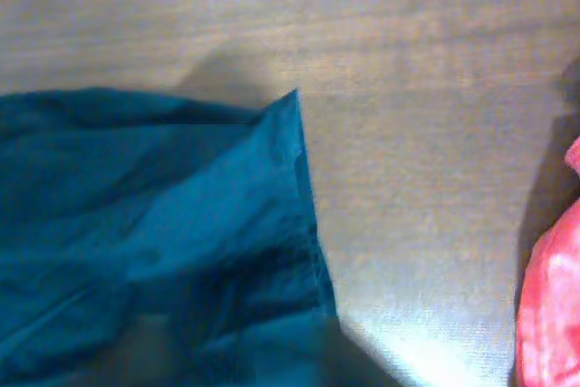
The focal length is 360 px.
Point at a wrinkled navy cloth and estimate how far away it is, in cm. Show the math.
Location: (92, 207)
Edges: (108, 343), (109, 90)
Apparent size = √((109 - 108)² + (343 - 90)²) = 253 px
Physical size ≈ 21.3 cm
Depth = focal length · physical size / apparent size = 360 · 21.3 / 253 = 30.3 cm
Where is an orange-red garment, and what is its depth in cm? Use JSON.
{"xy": [557, 326], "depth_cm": 25.3}
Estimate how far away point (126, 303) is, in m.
0.292
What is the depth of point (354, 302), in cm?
28.2
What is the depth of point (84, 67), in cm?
32.5
